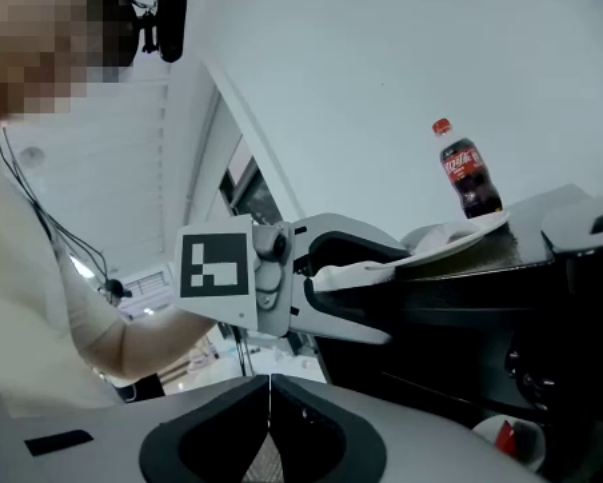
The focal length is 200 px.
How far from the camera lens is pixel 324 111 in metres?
0.618

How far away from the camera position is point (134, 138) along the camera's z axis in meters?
1.523

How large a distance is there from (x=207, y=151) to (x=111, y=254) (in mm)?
2844

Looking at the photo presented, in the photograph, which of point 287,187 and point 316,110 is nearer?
point 316,110

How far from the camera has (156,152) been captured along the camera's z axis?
6.087ft

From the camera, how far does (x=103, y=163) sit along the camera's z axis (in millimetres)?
1475

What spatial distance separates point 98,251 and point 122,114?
2.491 metres

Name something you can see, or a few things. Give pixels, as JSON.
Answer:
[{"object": "plate", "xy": [455, 239]}]

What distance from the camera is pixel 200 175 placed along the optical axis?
201.1 centimetres

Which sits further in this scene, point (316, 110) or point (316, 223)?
point (316, 110)

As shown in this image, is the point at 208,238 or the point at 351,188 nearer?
the point at 208,238

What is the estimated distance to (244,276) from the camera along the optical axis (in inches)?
5.60

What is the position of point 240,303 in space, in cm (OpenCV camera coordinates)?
(-4.3, 4.4, 13.4)

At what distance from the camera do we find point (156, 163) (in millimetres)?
1983

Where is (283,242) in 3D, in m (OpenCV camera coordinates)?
(-0.015, 0.000, 0.168)

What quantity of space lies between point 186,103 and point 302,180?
1.422 m

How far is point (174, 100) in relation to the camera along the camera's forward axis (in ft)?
4.587

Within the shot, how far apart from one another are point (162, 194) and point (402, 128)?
9.718ft
